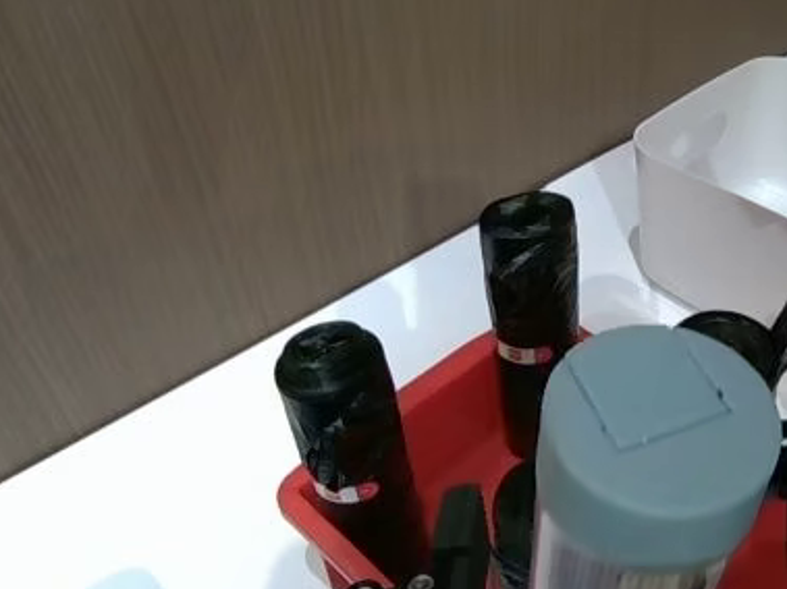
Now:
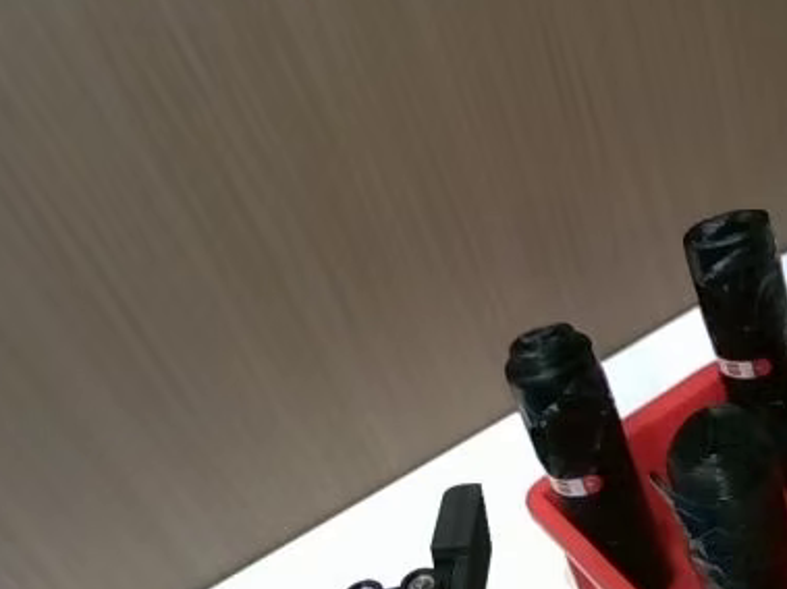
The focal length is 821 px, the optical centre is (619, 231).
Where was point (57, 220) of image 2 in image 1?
out of view
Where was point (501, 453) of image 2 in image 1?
[219, 406]
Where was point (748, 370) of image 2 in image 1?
[530, 356]
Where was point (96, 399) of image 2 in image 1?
out of view
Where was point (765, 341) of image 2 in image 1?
[552, 331]
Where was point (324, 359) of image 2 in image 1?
out of view
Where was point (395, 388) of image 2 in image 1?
[85, 337]
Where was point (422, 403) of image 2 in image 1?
[120, 352]
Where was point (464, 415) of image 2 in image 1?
[172, 362]
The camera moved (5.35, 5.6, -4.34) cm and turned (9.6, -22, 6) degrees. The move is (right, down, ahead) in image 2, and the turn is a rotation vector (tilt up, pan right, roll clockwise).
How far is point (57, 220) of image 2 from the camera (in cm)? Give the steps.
In image 1: out of view, so can't triangulate
Depth ≈ 42.7 cm
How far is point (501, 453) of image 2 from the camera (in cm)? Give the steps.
In image 1: (219, 406)
Lens distortion: small
Corrected for the turn = (219, 406) rotated by (-9.6, 22, -6) degrees = (577, 556)
Shift in y = 556 - 453 = 103 px
Pixels from centre = 556 - 231 = 325 px
Depth = (focal length × move down - pixels from centre × move ahead) / shift = (821 × 5.6 - 325 × (-4.34)) / 103 = (4597.6 - (-1410.5)) / 103 = 6008.1 / 103 = 58.3 cm
